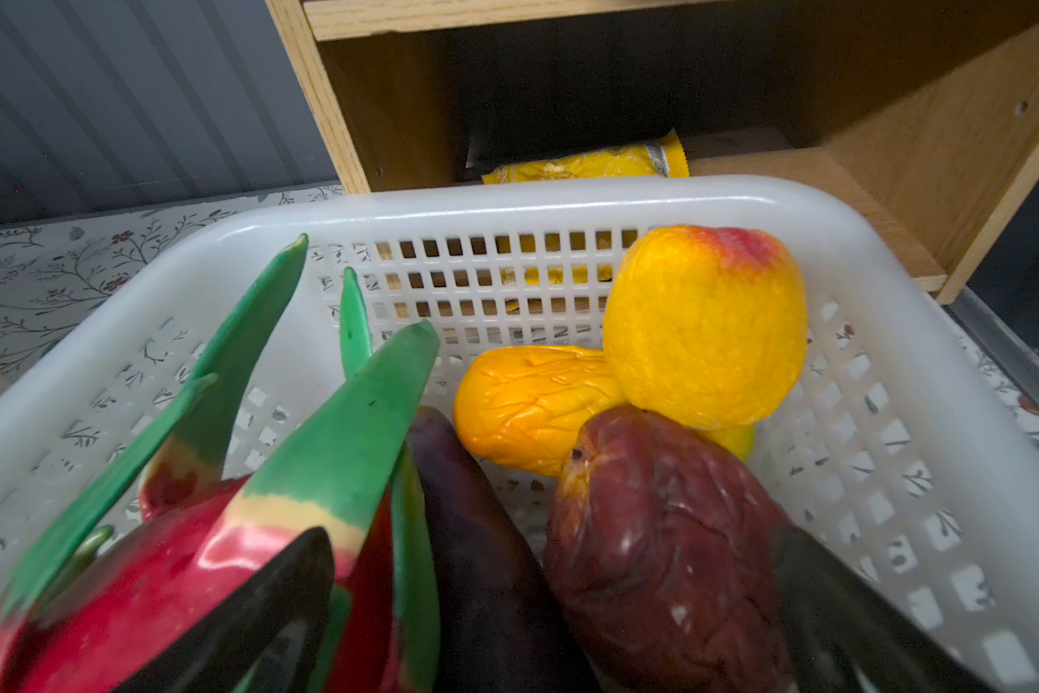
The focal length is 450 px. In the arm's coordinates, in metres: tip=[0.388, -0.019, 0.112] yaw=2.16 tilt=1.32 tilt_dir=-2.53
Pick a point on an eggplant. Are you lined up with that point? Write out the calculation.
Eggplant: at (514, 658)
Spot straight below the gripper: (563, 612)
Error right in the image ≈ -0.013 m
Error up in the image ≈ -0.008 m
Image right, in the arm's axes = (cos(yaw), sin(yaw)) = (cos(2.16), sin(2.16)) = (-0.556, 0.831)
Image up, in the arm's axes = (-sin(yaw), cos(yaw)) = (-0.831, -0.556)
Move = error right * image right + error up * image up = -0.013 * (-0.556, 0.831) + (-0.008) * (-0.831, -0.556) = (0.014, -0.006) m
Goal = tip + move = (0.388, -0.019) + (0.014, -0.006) = (0.402, -0.025) m
Distance to move = sqrt(0.014^2 + (-0.006)^2) = 0.015 m
Lined up (within 0.02 m)? 0.015 < 0.02, so yes
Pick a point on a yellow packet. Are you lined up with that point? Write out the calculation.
Yellow packet: at (652, 156)
Spot straight below the gripper: (563, 612)
Error right in the image ≈ 0.067 m
Error up in the image ≈ 0.253 m
Image right, in the arm's axes = (cos(yaw), sin(yaw)) = (cos(2.16), sin(2.16)) = (-0.556, 0.831)
Image up, in the arm's axes = (-sin(yaw), cos(yaw)) = (-0.831, -0.556)
Move = error right * image right + error up * image up = 0.067 * (-0.556, 0.831) + 0.253 * (-0.831, -0.556) = (-0.247, -0.085) m
Goal = tip + move = (0.388, -0.019) + (-0.247, -0.085) = (0.141, -0.104) m
Distance to move = sqrt((-0.247)^2 + (-0.085)^2) = 0.261 m
Lined up (within 0.02 m)? 0.261 >= 0.02, so no
